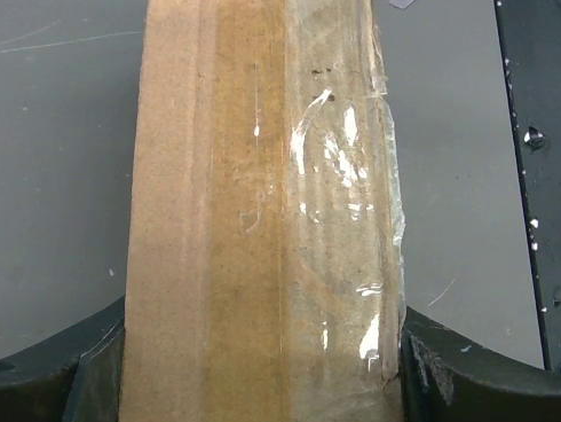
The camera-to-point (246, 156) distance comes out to 4.1in.
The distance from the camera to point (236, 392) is 3.5in.
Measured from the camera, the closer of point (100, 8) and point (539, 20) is point (100, 8).
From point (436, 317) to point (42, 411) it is 11.0in.
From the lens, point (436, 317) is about 11.8in away.
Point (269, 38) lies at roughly 4.5in from the camera.
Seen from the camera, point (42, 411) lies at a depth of 2.4in.
